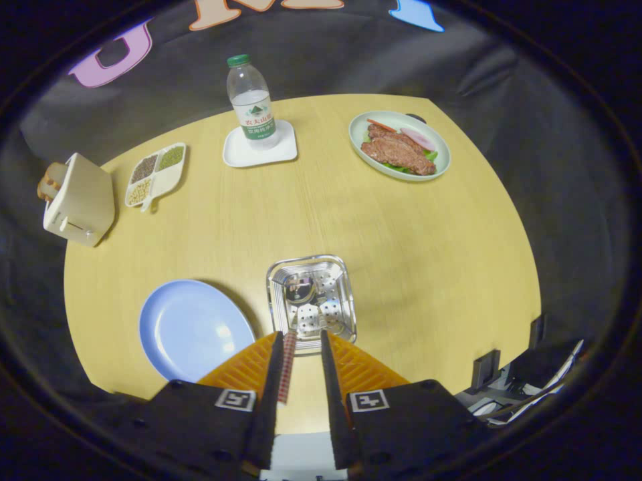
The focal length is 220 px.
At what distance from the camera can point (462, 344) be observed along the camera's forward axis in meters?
0.249

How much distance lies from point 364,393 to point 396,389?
0.013 m

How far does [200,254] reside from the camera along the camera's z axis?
0.983 ft

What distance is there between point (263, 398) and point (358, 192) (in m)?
0.331

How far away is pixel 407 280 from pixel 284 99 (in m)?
0.585

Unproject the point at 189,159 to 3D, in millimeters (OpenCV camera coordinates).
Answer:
(-270, -197, 369)

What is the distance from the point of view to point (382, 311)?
0.894 ft

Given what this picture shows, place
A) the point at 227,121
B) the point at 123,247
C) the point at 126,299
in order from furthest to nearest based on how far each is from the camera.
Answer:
the point at 227,121 → the point at 123,247 → the point at 126,299

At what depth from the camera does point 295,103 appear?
1.413ft

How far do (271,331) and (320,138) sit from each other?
389mm

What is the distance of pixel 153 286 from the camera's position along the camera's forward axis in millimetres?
277

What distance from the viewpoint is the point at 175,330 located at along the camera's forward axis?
251 millimetres

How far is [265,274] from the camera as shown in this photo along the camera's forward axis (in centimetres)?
29.1

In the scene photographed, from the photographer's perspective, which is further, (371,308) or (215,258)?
(215,258)

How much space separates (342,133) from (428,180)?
0.196 metres

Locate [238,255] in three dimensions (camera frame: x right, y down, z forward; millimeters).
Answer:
(-119, 24, 300)

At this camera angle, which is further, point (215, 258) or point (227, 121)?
point (227, 121)

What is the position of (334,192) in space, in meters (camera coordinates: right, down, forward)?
(0.021, -0.088, 0.339)

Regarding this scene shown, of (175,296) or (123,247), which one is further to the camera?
(123,247)

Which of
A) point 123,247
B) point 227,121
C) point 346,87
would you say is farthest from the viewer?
point 346,87

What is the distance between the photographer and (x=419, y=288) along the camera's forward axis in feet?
0.931

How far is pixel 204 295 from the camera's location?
0.880ft

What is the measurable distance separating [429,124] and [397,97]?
0.145 meters
